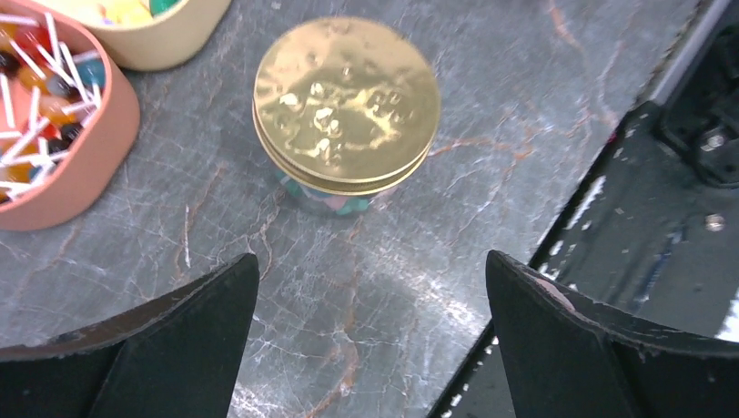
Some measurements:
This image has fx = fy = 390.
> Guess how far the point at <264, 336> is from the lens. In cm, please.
20.5 cm
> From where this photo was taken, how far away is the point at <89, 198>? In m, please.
0.198 m
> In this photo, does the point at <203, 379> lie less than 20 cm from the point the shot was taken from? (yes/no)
yes
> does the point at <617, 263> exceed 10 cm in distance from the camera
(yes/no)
yes
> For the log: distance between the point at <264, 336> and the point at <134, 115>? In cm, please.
13.5 cm
